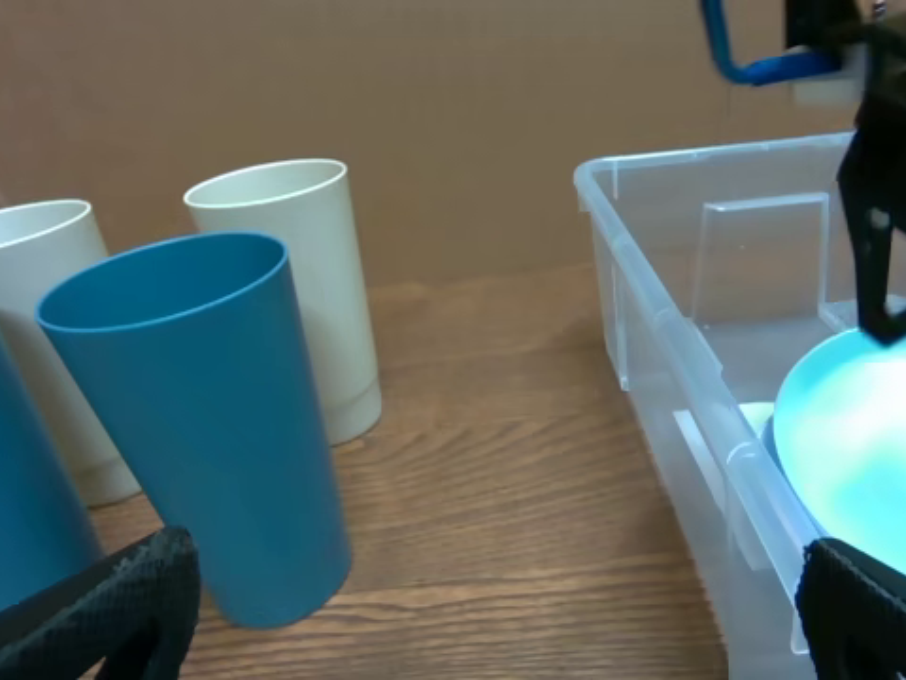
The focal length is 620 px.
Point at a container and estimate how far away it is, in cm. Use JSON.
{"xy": [721, 244], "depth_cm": 42.6}
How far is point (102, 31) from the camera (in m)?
0.491
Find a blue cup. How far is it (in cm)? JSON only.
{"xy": [168, 322], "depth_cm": 19.9}
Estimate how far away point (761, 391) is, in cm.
39.3
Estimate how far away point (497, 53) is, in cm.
52.1
